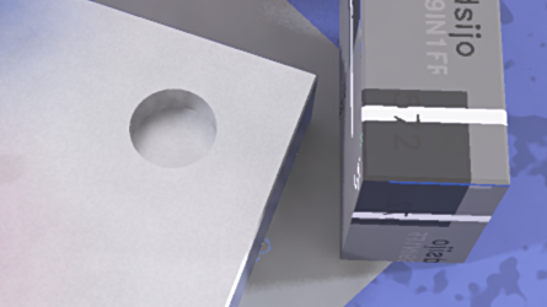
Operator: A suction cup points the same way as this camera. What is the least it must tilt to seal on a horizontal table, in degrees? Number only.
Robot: 25
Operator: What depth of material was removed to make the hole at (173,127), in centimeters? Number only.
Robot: 0.9
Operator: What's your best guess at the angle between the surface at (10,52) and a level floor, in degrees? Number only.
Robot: 0
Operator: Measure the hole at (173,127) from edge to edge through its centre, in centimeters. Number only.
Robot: 2.0
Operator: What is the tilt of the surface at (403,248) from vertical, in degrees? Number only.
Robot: 0
